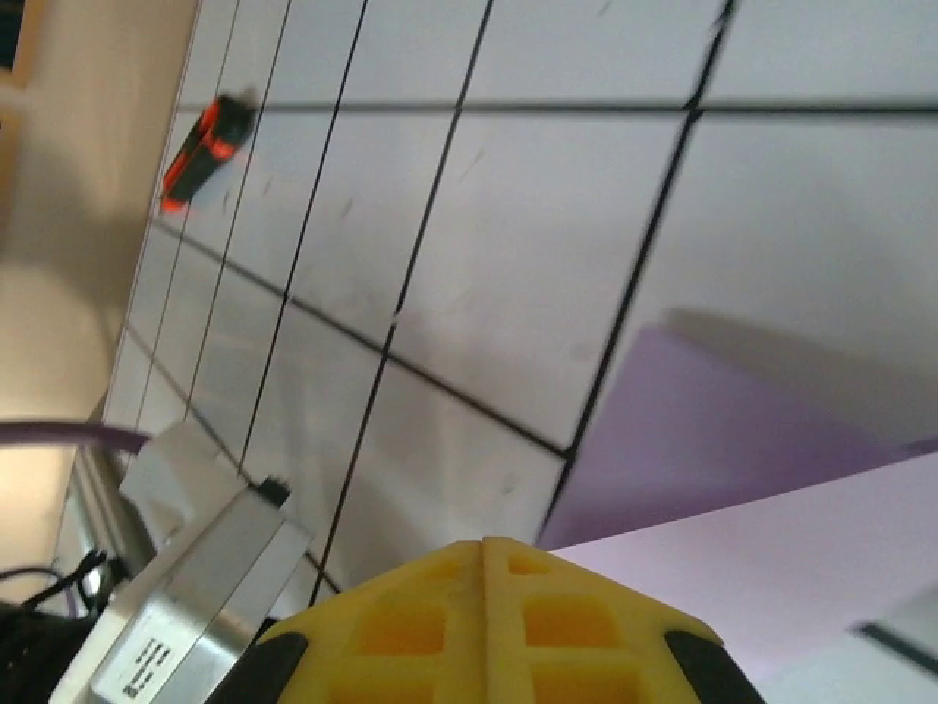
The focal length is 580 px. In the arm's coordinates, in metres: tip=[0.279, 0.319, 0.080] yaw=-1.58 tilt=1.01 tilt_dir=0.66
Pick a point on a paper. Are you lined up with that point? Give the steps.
Paper: at (733, 456)
Where the gripper would land if lowered vertically: (679, 549)
Gap right in the picture: about 0.016 m
Gap up in the picture: about 0.020 m
Picture right, in the arm's axes = (cos(yaw), sin(yaw)) = (cos(-1.58), sin(-1.58)) = (-0.009, -1.000)
Picture up, in the arm's axes = (-sin(yaw), cos(yaw)) = (1.000, -0.009)
Move = gap right * picture right + gap up * picture up = 0.016 * (-0.009, -1.000) + 0.020 * (1.000, -0.009) = (0.020, -0.016) m
Target = tip + move = (0.279, 0.319) + (0.020, -0.016) = (0.299, 0.303) m
Distance to move = sqrt(0.020^2 + (-0.016)^2) = 0.026 m
Lined up (within 0.02 m)? 0.026 >= 0.02, so no
